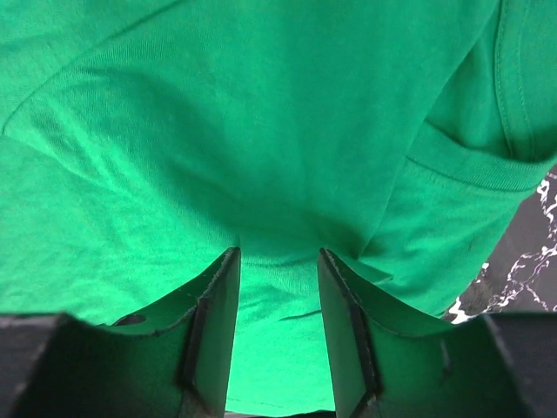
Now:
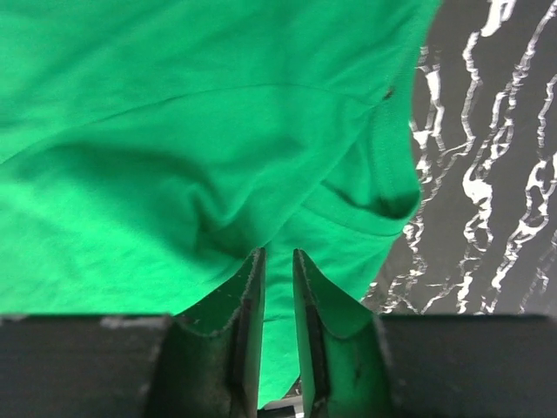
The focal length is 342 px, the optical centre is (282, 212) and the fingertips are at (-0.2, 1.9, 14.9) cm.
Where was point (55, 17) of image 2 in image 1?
out of view
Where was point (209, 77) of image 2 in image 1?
out of view
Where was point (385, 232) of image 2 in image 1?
[510, 187]
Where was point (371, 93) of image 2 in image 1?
out of view
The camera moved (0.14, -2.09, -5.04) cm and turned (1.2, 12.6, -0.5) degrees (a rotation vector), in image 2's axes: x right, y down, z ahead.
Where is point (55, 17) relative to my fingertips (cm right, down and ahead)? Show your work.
Same point in image 1: out of view, so can't triangulate
Depth ~ 13.5 cm
Right of the camera ~ -9.1 cm
Down from the camera ~ -7.8 cm
From the fingertips = (right, down, depth) - fingertips = (-9.1, -7.8, 13.5) - (-0.2, 1.9, 14.9) = (-8.9, -9.7, -1.4) cm
Is that point where the fingertips would close? no
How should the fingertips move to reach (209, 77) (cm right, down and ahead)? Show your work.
Same point in image 1: out of view, so can't triangulate
Depth ~ 15.4 cm
Right of the camera = (x - centre x) * depth / focal length = (209 - 282) * 15.4 / 342 = -3.3 cm
Down from the camera = (y - centre y) * depth / focal length = (77 - 212) * 15.4 / 342 = -6.1 cm
From the fingertips = (right, down, depth) - fingertips = (-3.3, -6.1, 15.4) - (-0.2, 1.9, 14.9) = (-3.1, -8.0, 0.5) cm
Is that point where the fingertips would close? no
